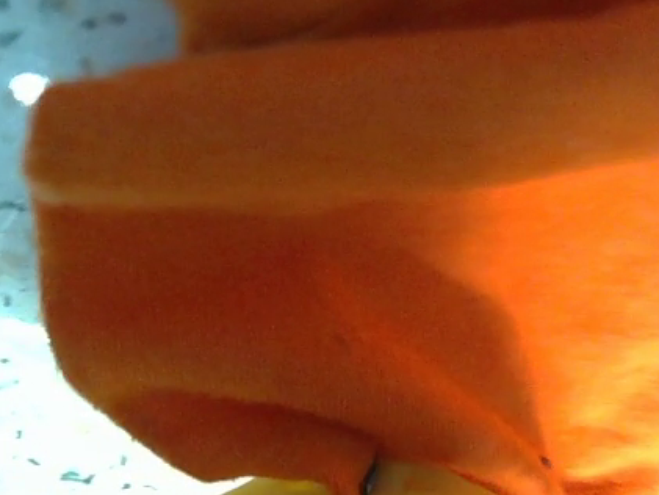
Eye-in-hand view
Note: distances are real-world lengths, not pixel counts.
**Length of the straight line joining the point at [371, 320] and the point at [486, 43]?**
approximately 3.7 cm

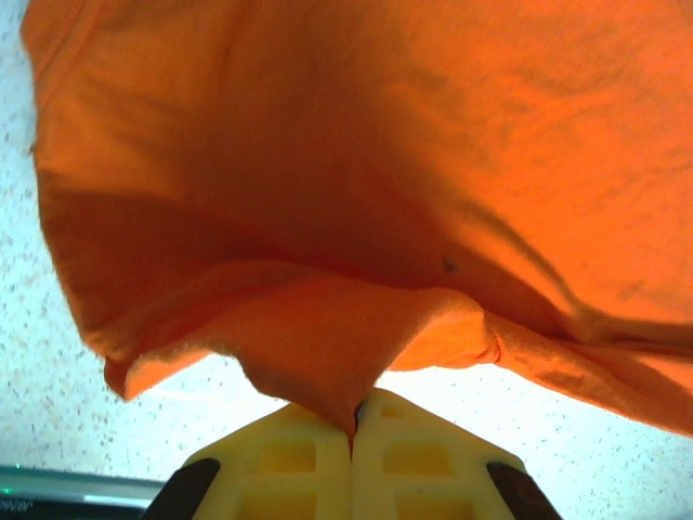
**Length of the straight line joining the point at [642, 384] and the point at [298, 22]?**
approximately 31.0 cm

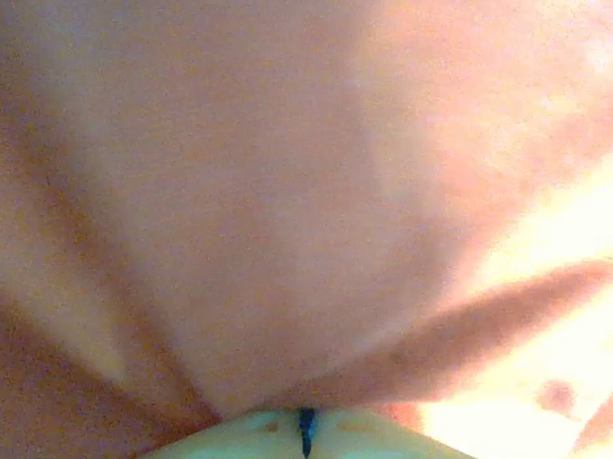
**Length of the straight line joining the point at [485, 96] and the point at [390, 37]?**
approximately 1.8 cm

